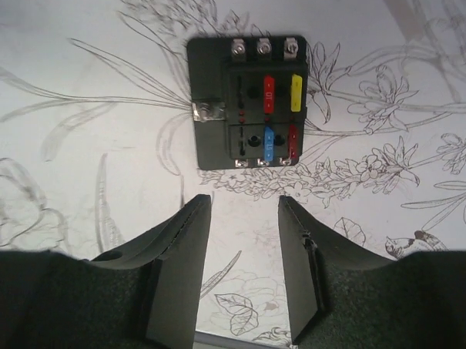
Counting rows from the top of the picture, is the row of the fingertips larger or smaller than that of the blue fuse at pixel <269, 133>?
larger
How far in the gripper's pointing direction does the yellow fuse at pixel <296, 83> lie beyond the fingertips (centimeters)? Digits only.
5.7
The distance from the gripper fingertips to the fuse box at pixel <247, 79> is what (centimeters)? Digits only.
6.8
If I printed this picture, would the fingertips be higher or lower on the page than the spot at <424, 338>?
higher
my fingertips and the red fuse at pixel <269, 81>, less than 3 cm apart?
no
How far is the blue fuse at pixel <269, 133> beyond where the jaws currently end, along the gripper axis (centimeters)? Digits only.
4.5
